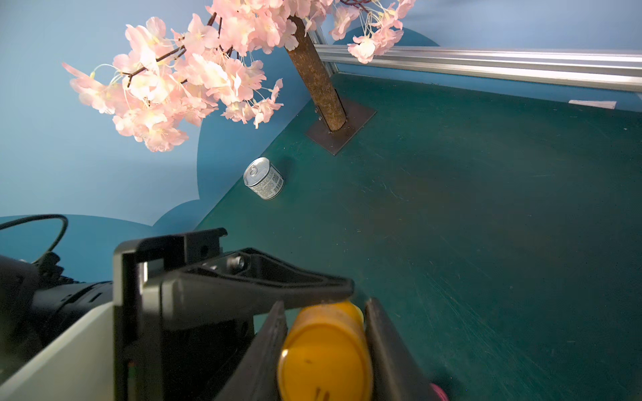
The straight-line distance between the gripper tips and the orange paint jar at (x=326, y=350) is 1.0 in.
